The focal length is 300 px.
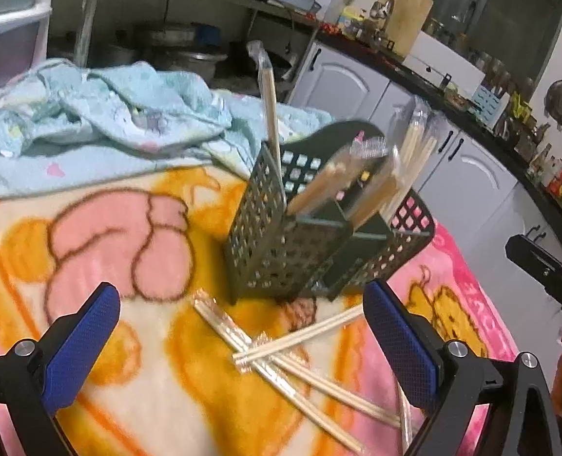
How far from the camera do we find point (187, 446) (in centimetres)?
15.7

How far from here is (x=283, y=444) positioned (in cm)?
18.5

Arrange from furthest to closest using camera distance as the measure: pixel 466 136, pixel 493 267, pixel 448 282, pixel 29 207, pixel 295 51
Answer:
1. pixel 295 51
2. pixel 466 136
3. pixel 493 267
4. pixel 448 282
5. pixel 29 207

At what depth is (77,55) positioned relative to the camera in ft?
1.339

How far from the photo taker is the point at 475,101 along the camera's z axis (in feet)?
4.809

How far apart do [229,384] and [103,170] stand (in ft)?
0.836

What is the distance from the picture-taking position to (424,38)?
145.7 cm

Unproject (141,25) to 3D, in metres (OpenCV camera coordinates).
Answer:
(-0.408, -0.620, 0.691)

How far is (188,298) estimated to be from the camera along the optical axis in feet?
0.789

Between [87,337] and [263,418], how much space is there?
0.169 m

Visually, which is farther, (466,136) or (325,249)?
(466,136)

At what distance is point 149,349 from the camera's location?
195 millimetres

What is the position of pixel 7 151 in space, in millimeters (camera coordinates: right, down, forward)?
(-300, -80, 221)

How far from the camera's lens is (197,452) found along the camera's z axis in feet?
0.515

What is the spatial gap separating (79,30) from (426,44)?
6.151 ft

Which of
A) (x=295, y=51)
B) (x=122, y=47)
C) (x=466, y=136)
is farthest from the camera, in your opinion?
(x=295, y=51)

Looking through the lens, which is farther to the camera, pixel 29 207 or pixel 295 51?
pixel 295 51

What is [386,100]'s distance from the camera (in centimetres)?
128.8

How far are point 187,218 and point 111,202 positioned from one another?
0.267ft

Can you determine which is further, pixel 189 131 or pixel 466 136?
pixel 466 136

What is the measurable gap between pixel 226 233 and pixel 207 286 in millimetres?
71

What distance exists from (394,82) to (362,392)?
1.363 m

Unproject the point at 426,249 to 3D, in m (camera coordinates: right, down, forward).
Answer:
(0.252, 0.040, 0.475)
